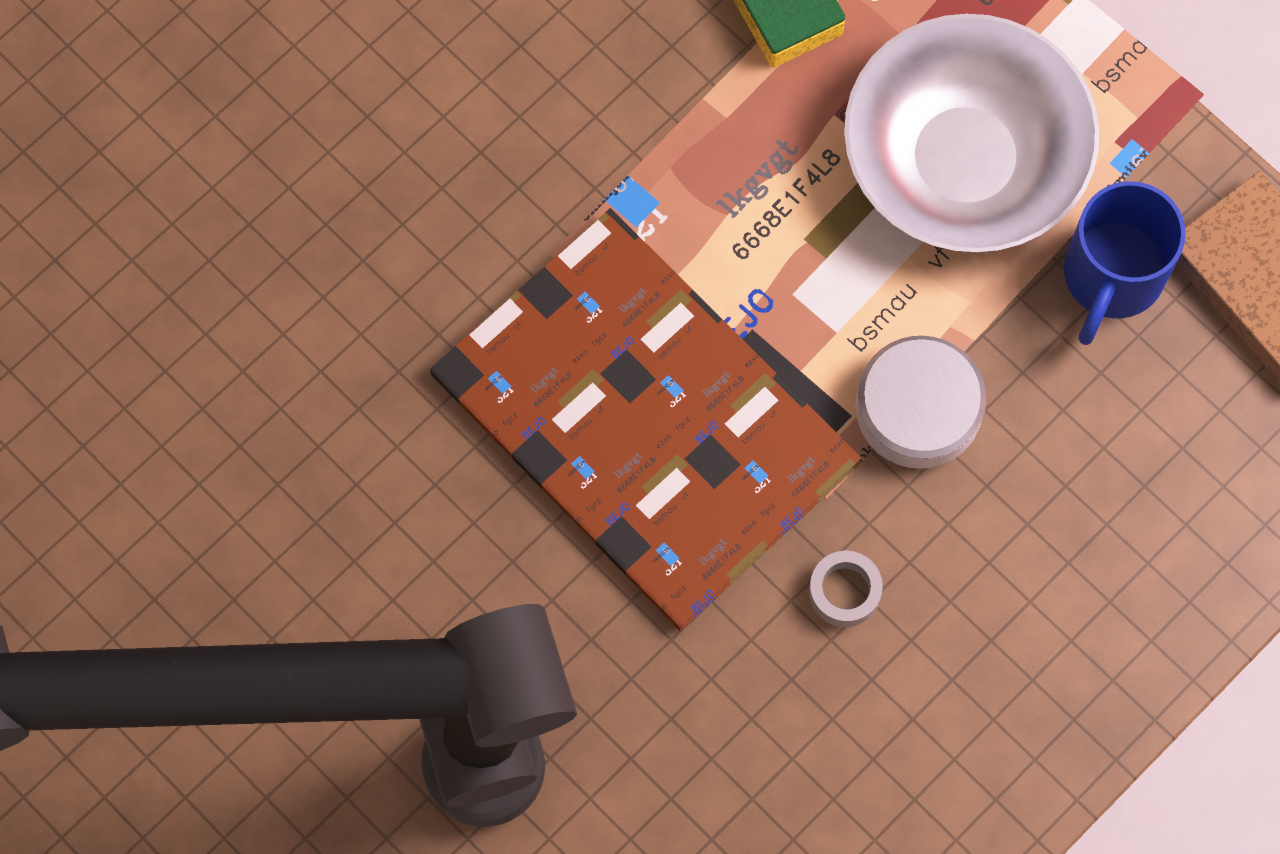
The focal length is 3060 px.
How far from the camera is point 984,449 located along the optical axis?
2057 millimetres

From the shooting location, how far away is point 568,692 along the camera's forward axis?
173.9 centimetres

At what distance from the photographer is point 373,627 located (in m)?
2.026

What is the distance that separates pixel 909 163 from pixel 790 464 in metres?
0.233

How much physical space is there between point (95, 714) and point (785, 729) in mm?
479

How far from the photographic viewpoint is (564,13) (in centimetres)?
214.5

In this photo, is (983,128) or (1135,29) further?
(1135,29)

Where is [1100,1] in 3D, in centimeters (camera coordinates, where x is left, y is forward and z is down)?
(-45.6, 303.6, -42.2)

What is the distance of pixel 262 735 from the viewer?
2.007 metres

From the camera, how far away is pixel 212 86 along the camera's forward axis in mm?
2132

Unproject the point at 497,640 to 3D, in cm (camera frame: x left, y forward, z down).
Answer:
(8.0, 172.4, 12.0)

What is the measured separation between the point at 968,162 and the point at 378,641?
60.1 cm

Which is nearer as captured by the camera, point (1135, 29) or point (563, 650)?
point (563, 650)

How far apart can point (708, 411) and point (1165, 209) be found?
0.332 metres

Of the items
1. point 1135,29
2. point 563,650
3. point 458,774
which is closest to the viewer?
point 458,774

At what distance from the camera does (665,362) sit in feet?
6.754

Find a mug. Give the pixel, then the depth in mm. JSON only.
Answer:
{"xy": [1123, 252], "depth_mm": 2090}

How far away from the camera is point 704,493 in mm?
2034
